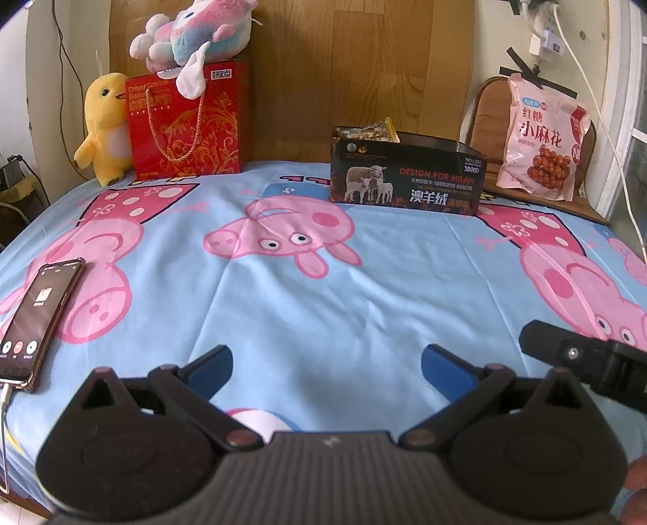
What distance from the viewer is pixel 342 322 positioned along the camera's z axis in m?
0.211

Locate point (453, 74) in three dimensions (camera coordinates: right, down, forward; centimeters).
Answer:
(22.5, -37.4, 43.1)

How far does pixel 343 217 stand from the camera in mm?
333

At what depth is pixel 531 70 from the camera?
40.7 cm

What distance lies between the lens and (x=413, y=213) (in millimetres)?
355

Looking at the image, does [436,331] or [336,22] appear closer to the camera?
[436,331]

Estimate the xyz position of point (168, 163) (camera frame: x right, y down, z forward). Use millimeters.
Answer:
(-277, -194, 433)

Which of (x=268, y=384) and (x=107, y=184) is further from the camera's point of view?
(x=107, y=184)

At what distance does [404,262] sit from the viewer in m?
0.270

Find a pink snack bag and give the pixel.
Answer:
(540, 139)

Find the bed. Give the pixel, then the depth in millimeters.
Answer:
(323, 291), 235 millimeters

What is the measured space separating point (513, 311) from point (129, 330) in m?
0.312

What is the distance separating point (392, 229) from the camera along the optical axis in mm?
316

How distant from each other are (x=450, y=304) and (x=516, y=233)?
0.198m

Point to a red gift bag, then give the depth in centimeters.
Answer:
(186, 125), 39.8 centimeters

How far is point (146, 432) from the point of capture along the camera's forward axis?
0.162 ft

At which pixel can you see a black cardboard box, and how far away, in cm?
[409,177], 34.1 cm

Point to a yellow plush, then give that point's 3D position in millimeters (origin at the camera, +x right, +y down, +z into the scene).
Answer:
(103,125), at (-398, -266, 363)

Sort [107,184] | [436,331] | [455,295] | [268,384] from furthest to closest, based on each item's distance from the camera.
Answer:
[107,184] → [455,295] → [436,331] → [268,384]

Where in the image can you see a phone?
(39, 318)

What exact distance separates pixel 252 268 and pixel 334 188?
16.3 cm

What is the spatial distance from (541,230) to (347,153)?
11.75 inches

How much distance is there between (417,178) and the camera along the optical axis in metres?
0.341
